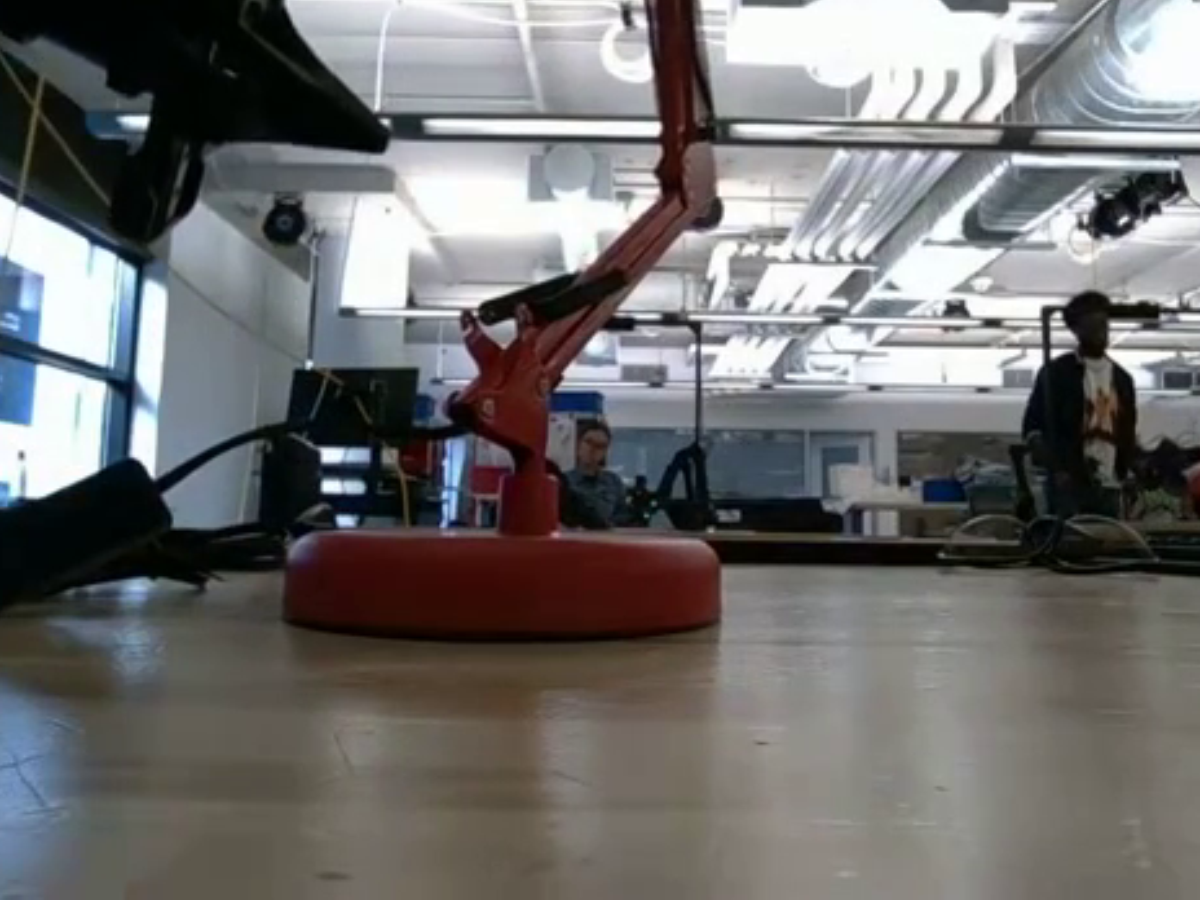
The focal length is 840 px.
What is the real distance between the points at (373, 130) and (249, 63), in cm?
5.4
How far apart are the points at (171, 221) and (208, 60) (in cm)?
7.9
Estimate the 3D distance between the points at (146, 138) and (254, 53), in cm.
8.0
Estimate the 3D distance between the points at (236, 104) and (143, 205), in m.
0.065
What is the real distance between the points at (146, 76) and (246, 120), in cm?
4.4
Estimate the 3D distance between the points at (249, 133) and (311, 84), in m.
0.035
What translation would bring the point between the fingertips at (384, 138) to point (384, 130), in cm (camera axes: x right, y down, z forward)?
0.1, -0.2, -0.5
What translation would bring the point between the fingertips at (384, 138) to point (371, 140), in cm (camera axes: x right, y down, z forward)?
-0.4, 0.3, -0.7
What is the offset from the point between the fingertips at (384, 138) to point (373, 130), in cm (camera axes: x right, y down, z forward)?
-0.2, 0.0, -0.9
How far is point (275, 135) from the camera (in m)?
0.361
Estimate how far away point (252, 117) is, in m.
0.353
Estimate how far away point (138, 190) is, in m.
0.365
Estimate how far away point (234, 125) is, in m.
0.353
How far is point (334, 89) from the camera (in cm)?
36.4
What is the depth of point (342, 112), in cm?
36.3
